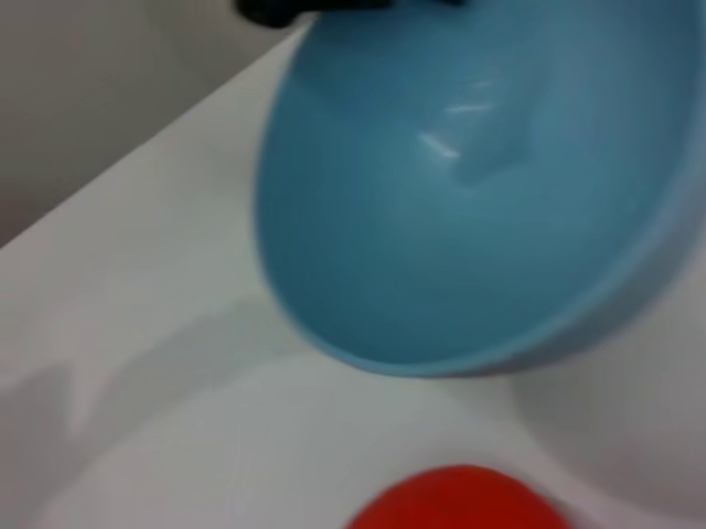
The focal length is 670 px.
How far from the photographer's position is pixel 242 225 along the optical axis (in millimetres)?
490

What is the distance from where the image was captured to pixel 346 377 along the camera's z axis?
35.6cm

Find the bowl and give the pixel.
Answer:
(474, 187)

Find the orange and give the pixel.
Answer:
(458, 501)

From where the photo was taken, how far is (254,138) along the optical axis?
1.864ft
